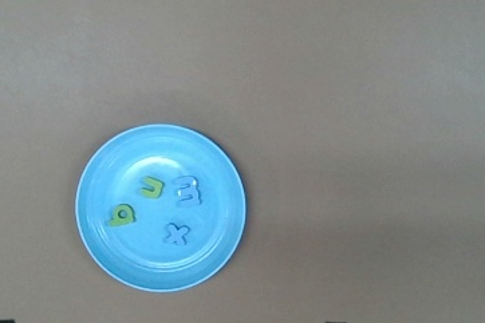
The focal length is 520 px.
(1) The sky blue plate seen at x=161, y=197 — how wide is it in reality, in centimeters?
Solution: roughly 20.0 centimeters
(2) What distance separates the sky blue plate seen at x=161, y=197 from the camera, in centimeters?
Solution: roughly 62.7 centimeters
